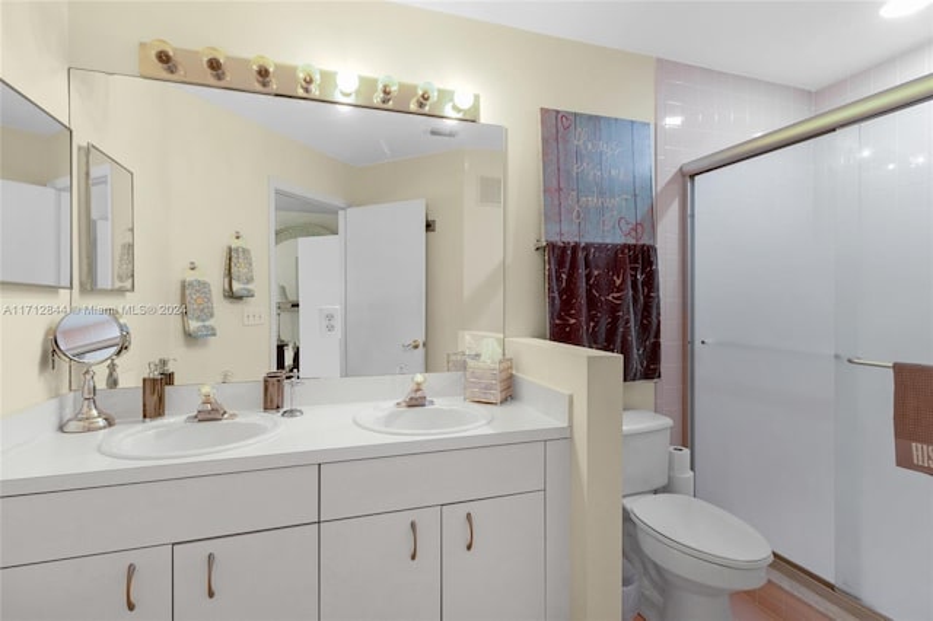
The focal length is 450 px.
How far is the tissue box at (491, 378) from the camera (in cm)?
180.6
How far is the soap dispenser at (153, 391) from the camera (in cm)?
152.5
